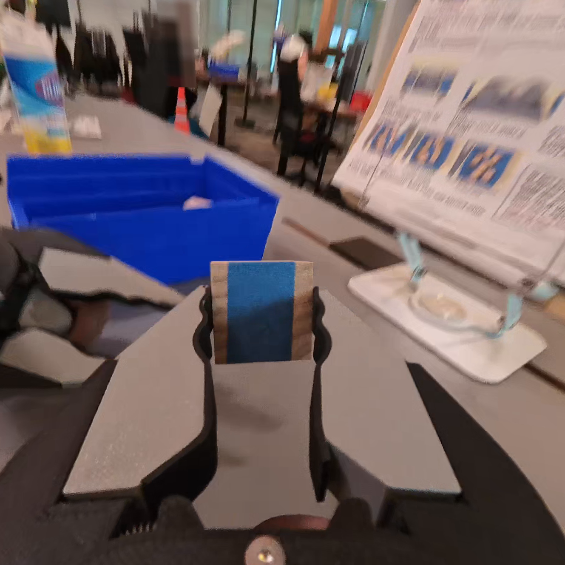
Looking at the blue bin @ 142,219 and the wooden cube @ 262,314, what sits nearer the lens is the wooden cube.
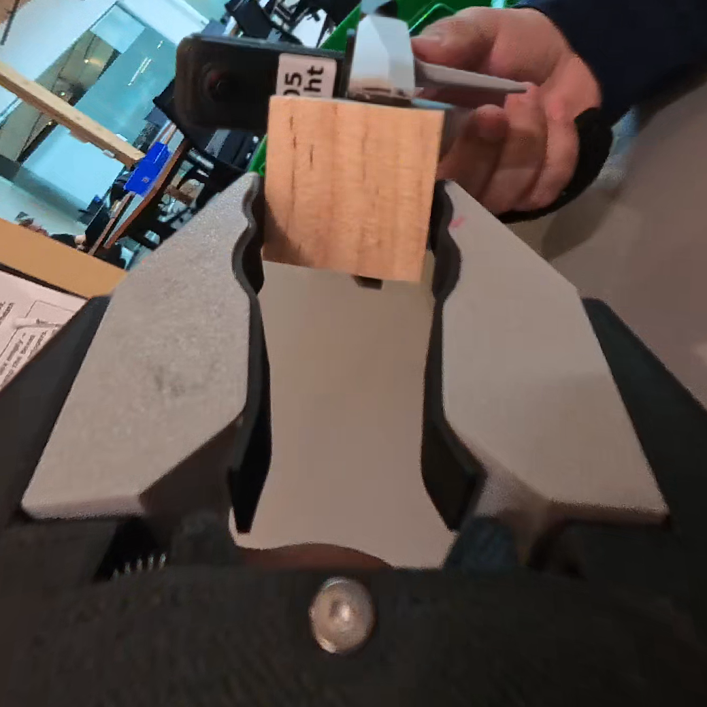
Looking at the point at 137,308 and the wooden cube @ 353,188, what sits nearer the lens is the point at 137,308.
